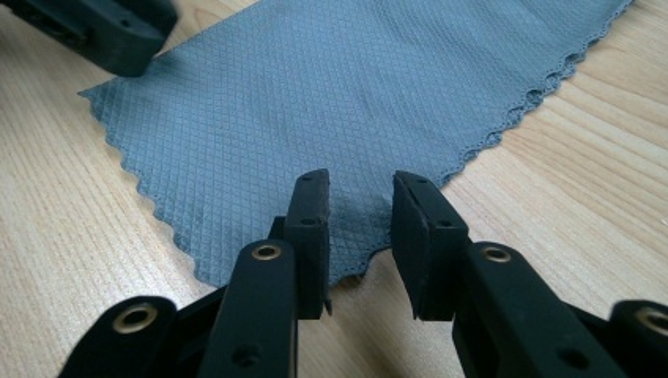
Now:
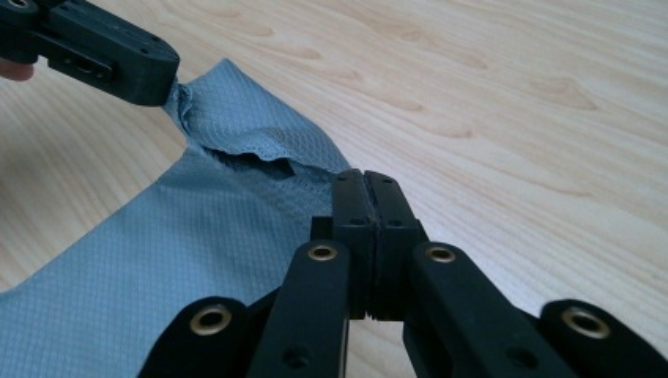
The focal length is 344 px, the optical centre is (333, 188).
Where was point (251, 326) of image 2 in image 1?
on the gripper
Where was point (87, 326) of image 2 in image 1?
[313, 53]
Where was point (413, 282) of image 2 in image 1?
on the gripper
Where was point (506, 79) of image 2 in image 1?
out of view
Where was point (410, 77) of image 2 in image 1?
out of view
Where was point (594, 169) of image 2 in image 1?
out of view
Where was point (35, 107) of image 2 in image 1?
out of view
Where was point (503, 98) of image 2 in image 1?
out of view
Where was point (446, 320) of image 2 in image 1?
on the gripper
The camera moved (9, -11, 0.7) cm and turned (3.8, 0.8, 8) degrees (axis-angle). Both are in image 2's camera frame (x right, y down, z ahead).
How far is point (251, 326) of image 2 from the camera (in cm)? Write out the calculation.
Match in image 1: it moves with the camera, so can't triangulate
Depth: about 5.7 cm
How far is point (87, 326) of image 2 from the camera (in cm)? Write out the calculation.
Match in image 1: (313, 53)
Lens distortion: small
Without the rotation = (313, 53) rotated by (-3.8, -0.8, -8) degrees = (292, 83)
Shift in y = 83 - 326 = -243 px
Pixels from centre = 83 - 188 = -105 px
Depth = (focal length * move down - pixels from centre * move ahead) / shift = (344 * (-11) - (-105) * 0.7) / (-243) = (-3784 - (-73.5)) / (-243) = -3710.5 / (-243) = 15.3 cm
